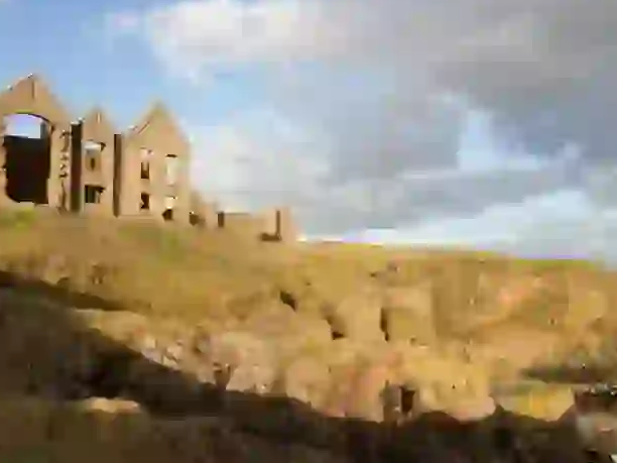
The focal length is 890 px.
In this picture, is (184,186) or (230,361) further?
(184,186)

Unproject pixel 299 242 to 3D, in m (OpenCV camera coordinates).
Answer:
(-0.73, 0.88, 69.77)

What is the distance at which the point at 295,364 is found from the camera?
99.4ft

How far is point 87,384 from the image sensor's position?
81.8 feet

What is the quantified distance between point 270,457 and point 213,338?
855 cm

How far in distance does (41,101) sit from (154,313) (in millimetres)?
19884

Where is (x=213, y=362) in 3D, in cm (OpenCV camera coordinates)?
(-315, 433, 2904)

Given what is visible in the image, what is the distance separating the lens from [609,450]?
138 feet

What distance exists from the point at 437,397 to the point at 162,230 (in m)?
23.8

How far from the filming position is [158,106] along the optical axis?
61.0 m

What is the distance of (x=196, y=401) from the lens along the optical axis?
1059 inches

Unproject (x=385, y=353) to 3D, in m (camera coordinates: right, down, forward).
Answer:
(2.78, 4.47, 32.93)

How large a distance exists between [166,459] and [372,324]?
2757 cm

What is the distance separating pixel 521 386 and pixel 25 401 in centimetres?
2699

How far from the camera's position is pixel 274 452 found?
22790 millimetres

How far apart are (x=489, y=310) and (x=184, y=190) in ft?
91.3

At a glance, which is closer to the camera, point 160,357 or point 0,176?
point 160,357

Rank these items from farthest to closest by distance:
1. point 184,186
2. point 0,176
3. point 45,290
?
1. point 184,186
2. point 0,176
3. point 45,290

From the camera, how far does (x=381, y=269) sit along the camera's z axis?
64.8 m

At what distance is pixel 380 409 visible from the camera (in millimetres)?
30162

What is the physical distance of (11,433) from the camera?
52.9 feet

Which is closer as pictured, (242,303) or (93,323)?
(93,323)

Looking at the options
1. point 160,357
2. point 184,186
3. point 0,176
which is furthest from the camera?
point 184,186
